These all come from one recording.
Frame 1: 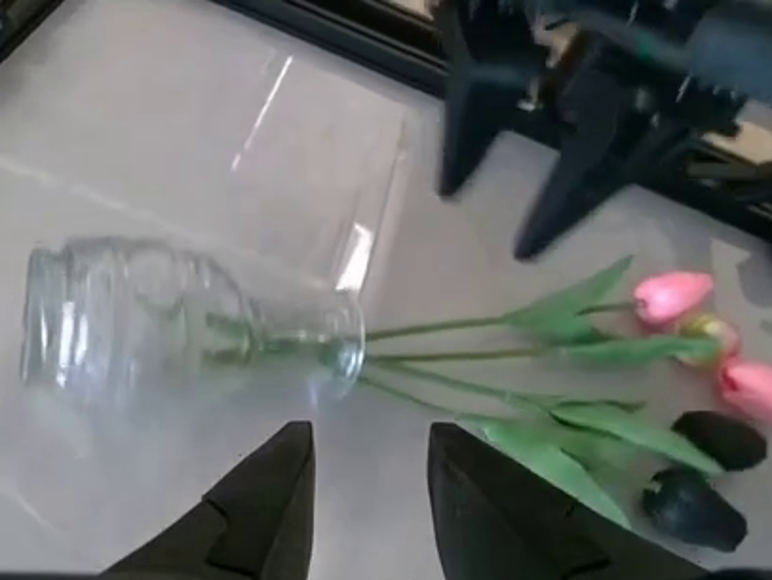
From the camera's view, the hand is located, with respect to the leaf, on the left.
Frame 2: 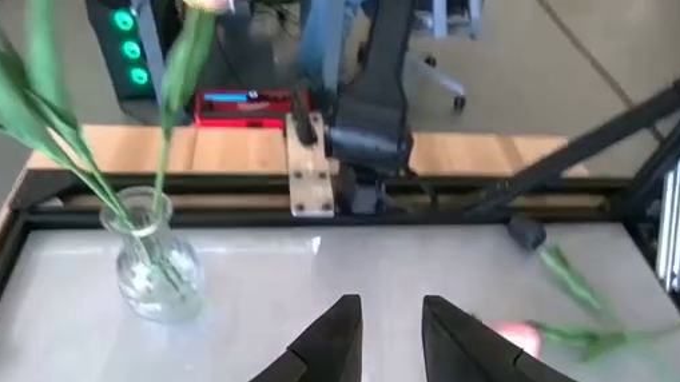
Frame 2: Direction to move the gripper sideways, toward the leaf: left.
